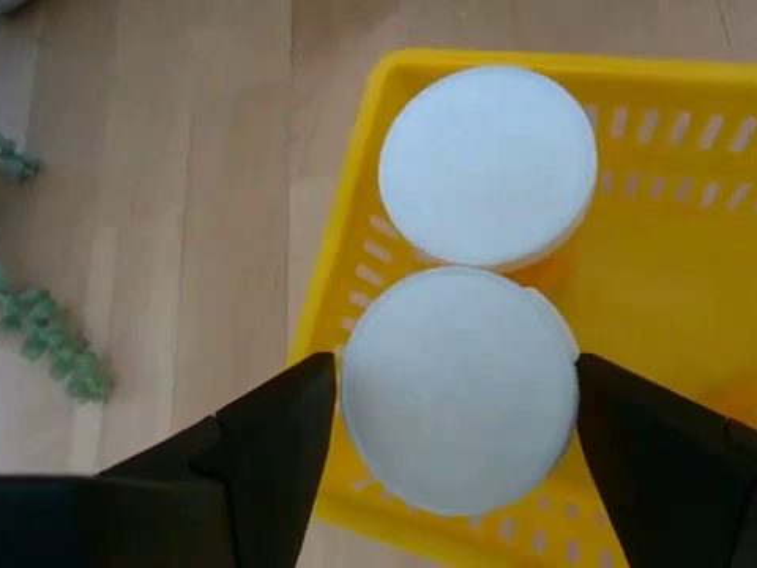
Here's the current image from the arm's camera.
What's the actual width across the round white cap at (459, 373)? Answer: In reality, the round white cap at (459, 373) is 4.1cm wide.
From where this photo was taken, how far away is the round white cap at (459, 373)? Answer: Along the camera's viewing axis, the round white cap at (459, 373) is 9.0cm out.
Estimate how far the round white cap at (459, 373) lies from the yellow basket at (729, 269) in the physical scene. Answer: The actual distance between the yellow basket at (729, 269) and the round white cap at (459, 373) is close to 10.1cm.
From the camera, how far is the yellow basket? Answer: The yellow basket appears at a camera distance of 14.5cm.
